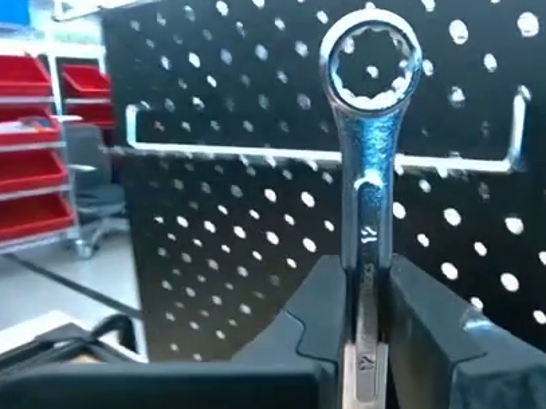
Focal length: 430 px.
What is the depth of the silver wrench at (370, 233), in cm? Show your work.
Actual size ≈ 8.2 cm
Edge pixels: (370, 8), (370, 401)
Size in the image = 401 - 8 = 393 px
Depth = focal length × actual size / size in the image = 430 × 8.2 / 393 = 9.0 cm
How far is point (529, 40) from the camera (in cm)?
16.3
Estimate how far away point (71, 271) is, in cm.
313.0
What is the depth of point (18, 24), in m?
3.12
